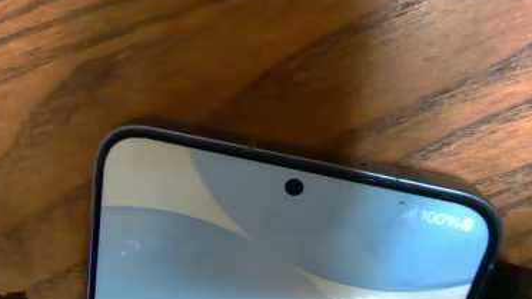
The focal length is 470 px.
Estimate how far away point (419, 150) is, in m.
0.09
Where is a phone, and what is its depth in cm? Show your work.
Position in the image: (291, 268)
Endpoints: (88, 267), (480, 290)
Size in pixels = sqrt((480 - 88)**2 + (290 - 267)**2) = 393 px
Actual size ~ 8.0 cm
Depth = focal length * actual size / size in pixels = 470 * 8.0 / 393 = 9.6 cm
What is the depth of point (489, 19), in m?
0.08
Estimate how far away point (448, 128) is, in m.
0.09
